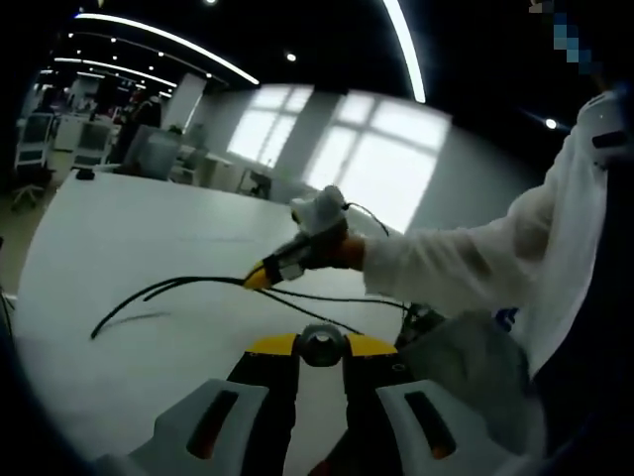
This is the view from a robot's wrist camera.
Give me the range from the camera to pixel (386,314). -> 2.1 feet
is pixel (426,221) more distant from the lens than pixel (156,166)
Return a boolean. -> true
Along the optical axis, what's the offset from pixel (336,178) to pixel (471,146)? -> -3.1 feet
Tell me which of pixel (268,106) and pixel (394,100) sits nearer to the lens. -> pixel (394,100)
